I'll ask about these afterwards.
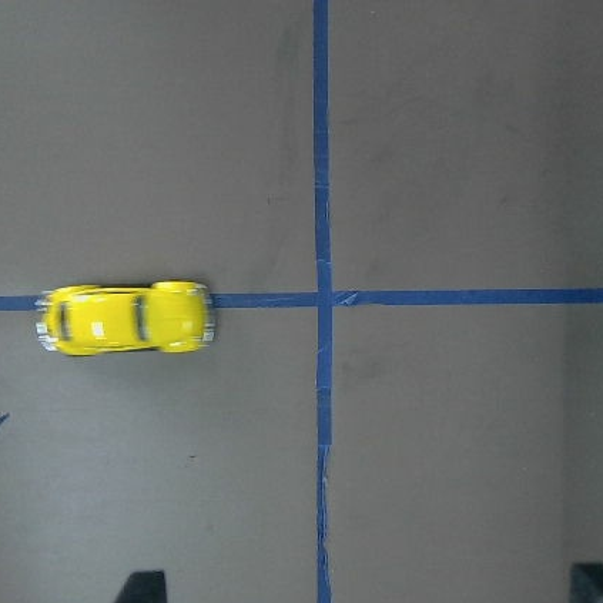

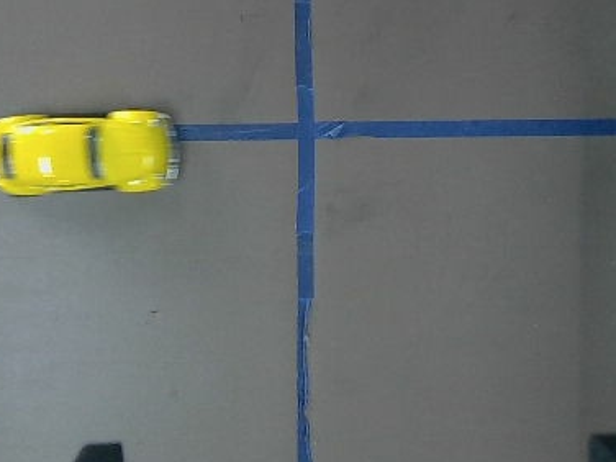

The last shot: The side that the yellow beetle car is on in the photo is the left.
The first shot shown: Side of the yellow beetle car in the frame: left.
